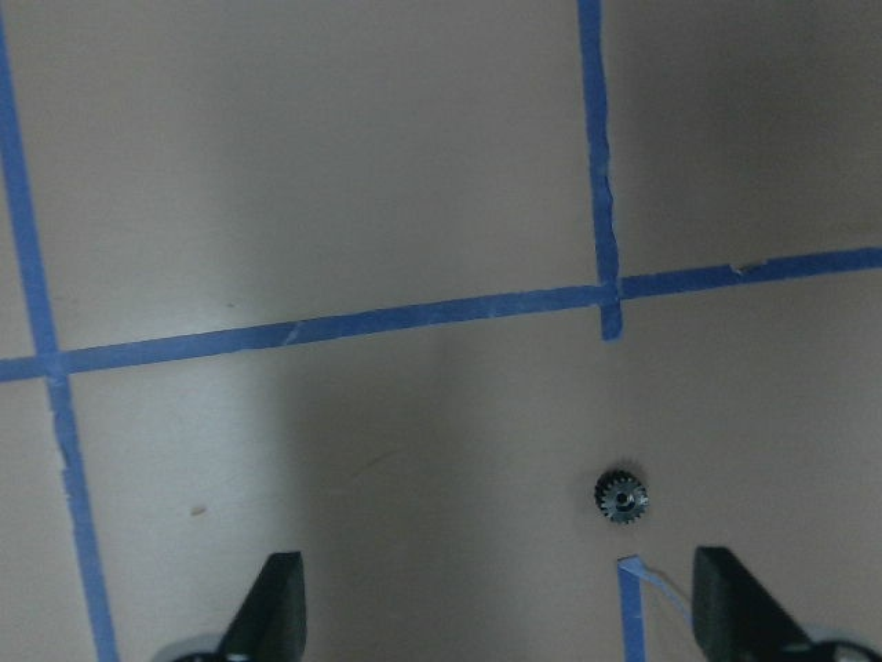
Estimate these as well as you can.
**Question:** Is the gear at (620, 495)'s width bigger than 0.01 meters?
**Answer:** yep

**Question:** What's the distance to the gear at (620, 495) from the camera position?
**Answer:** Approximately 11.4 inches.

